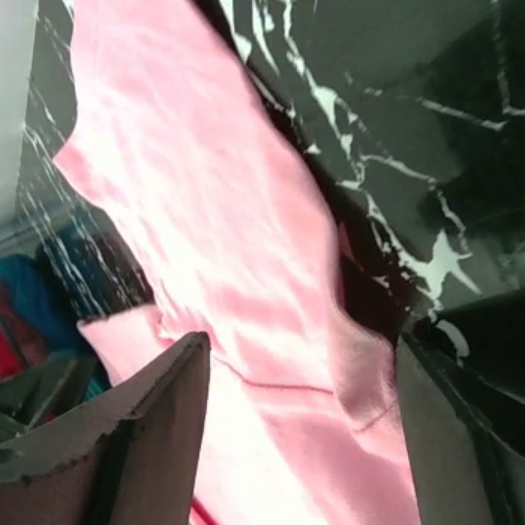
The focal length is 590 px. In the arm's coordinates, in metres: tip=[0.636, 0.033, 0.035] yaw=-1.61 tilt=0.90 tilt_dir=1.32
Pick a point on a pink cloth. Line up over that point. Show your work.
Pink cloth: at (267, 317)
Spot straight below the gripper: (346, 313)
Offset right in the picture ≈ -0.037 m
Offset up in the picture ≈ -0.029 m
Picture right, in the arm's axes = (cos(yaw), sin(yaw)) = (cos(-1.61), sin(-1.61)) = (-0.039, -0.999)
Picture up, in the arm's axes = (-sin(yaw), cos(yaw)) = (0.999, -0.039)
Move = offset right · picture right + offset up · picture up = -0.037 · (-0.039, -0.999) + (-0.029) · (0.999, -0.039) = (-0.028, 0.038) m
Goal = tip + move = (0.636, 0.033) + (-0.028, 0.038) = (0.608, 0.071) m
Distance to move = √((-0.028)² + 0.038²) = 0.047 m
Already lined up (within 0.02 m)? 0.047 ≥ 0.02, so no
